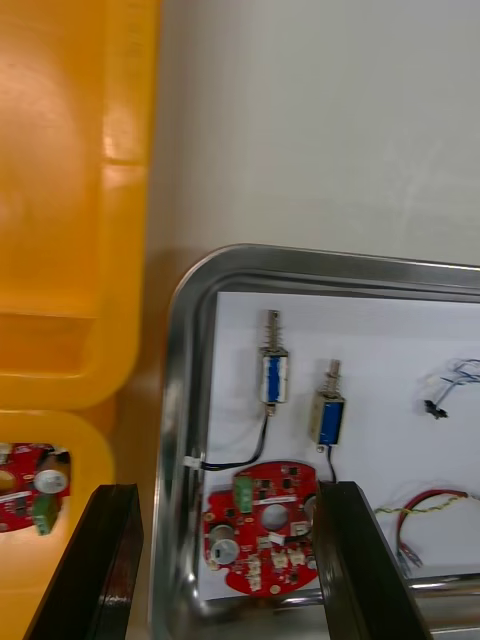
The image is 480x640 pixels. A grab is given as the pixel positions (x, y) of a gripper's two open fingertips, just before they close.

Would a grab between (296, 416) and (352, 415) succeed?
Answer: Yes

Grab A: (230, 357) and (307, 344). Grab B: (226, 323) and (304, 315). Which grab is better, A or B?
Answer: A

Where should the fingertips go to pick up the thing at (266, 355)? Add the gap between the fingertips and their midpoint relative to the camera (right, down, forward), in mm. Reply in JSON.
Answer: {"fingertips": [[238, 359], [300, 356]], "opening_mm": 37, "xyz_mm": [23, 27, 228]}

